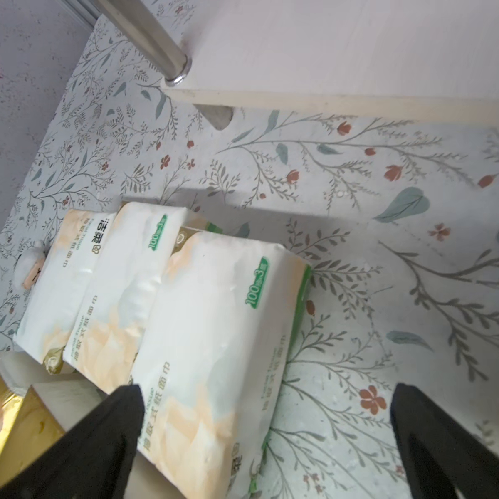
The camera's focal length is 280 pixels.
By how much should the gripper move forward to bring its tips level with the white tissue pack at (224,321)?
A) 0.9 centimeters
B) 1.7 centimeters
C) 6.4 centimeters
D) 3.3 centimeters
C
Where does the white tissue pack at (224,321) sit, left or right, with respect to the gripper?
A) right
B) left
B
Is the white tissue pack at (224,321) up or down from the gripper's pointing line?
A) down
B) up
A
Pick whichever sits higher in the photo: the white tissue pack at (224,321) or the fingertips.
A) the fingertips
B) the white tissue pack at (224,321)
B
